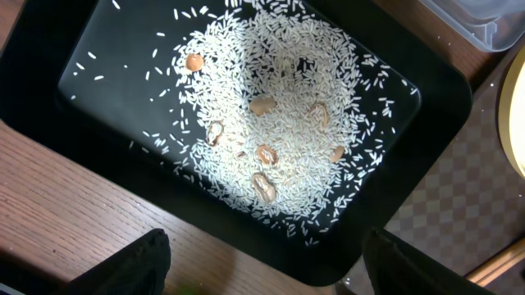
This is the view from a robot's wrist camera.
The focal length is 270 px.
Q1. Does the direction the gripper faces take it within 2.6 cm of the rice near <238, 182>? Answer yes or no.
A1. no

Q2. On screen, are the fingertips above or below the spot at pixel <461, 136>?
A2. below

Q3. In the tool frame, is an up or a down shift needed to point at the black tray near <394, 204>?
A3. down

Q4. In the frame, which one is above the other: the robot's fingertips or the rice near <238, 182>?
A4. the rice near <238, 182>

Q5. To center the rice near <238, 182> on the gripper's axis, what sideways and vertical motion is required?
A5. 2.1 cm to the left / 5.0 cm down

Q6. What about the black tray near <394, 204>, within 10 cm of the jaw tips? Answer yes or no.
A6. no

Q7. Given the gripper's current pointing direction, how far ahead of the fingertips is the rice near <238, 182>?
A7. 11.4 cm

